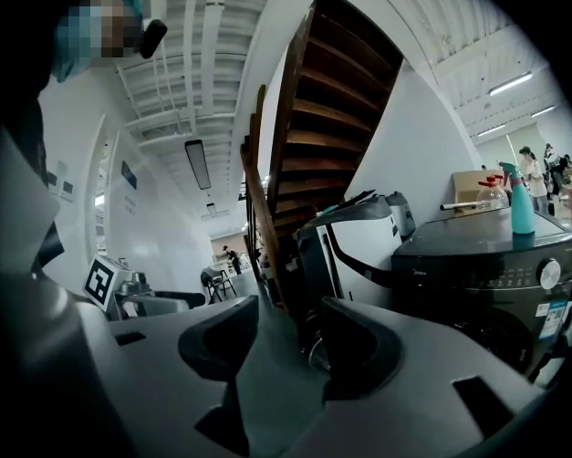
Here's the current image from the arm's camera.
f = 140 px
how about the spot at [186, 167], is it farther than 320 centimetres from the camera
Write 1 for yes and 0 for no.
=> 0
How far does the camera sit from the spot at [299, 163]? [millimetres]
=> ~1348 millimetres
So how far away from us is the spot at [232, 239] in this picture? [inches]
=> ~179.2 inches
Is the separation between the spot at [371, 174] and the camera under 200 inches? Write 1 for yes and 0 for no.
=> 1
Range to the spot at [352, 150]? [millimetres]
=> ~1475 millimetres
